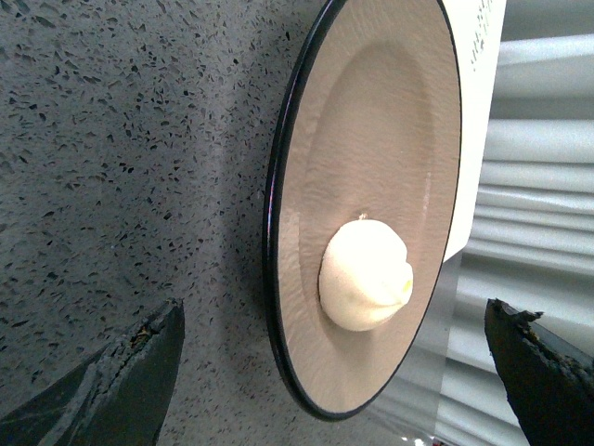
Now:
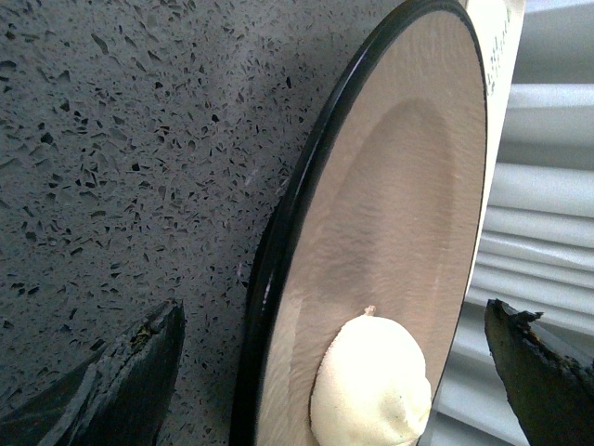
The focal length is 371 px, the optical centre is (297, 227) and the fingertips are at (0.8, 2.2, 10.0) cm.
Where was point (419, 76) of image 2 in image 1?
[386, 22]
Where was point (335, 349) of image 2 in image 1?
[334, 240]
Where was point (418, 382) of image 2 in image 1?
[401, 265]
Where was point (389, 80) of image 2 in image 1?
[357, 24]
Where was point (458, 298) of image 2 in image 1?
[446, 225]
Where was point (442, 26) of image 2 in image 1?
out of view
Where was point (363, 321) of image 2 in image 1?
[355, 221]
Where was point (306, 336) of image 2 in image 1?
[310, 232]
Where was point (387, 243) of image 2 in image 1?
[375, 168]
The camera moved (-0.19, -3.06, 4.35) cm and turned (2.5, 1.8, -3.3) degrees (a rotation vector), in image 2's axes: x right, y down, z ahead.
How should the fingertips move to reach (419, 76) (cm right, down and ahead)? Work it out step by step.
In image 1: (386, 22)
Lens distortion: small
With the camera's turn undone = (386, 22) rotated by (-2.5, -1.8, 3.3) degrees = (383, 49)
Parallax in x = 383 - 419 = -36 px
Pixels from centre = 383 - 297 = 86 px
Depth = (focal length * move right - pixels from centre * move ahead) / parallax = (371 * (-0.19) - 86 * 4.35) / (-36) = (-70.49 - 374.1) / (-36) = -444.59 / (-36) = 12.3 cm
Right of the camera = (x - centre x) * depth / focal length = (419 - 297) * 12.3 / 371 = 4.0 cm
Down from the camera = (y - centre y) * depth / focal length = (76 - 227) * 12.3 / 371 = -5.0 cm
From the fingertips = (right, down, depth) - fingertips = (4.0, -5.0, 12.3) - (0.8, 2.2, 10.0) = (3.2, -7.2, 2.3) cm
Would closing now pinch that exact spot? no
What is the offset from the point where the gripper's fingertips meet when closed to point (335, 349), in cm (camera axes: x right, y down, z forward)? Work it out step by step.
In image 1: (334, 240)
Lens distortion: small
With the camera's turn undone = (334, 240) rotated by (-2.5, -1.8, 3.3) degrees = (321, 258)
Parallax in y = 258 - 349 = -91 px
Pixels from centre = 258 - 227 = 31 px
Depth = (focal length * move down - pixels from centre * move ahead) / parallax = (371 * (-3.06) - 31 * 4.35) / (-91) = (-1135.26 - 134.85) / (-91) = -1270.11 / (-91) = 14.0 cm
Right of the camera = (x - centre x) * depth / focal length = (335 - 297) * 14.0 / 371 = 1.4 cm
Down from the camera = (y - centre y) * depth / focal length = (349 - 227) * 14.0 / 371 = 4.6 cm
From the fingertips = (right, down, depth) - fingertips = (1.4, 4.6, 14.0) - (0.8, 2.2, 10.0) = (0.6, 2.4, 4.0) cm
Would closing now pinch that exact spot? no
